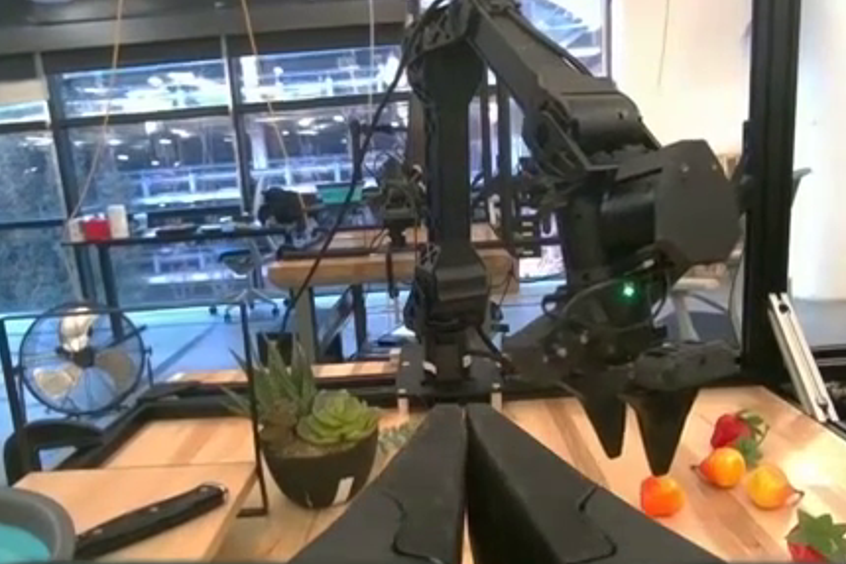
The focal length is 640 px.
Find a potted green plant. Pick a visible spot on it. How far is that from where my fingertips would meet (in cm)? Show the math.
Where the fingertips would meet: pixel (472, 432), depth ≈ 11.0 cm
Potted green plant: pixel (319, 425), depth ≈ 53.1 cm
Forward = object depth − fingertip depth = 53.1 − 11.0 = 42.1 cm
Right of the fingertips ≈ -8.8 cm
Down from the fingertips ≈ 6.8 cm
Total distance = √(forward² + right² + down²) = √(42.1² + (-8.8)² + 6.8²) = 43.5 cm
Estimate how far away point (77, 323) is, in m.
3.107
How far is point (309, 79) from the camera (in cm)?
424.8
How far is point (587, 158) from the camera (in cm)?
44.4
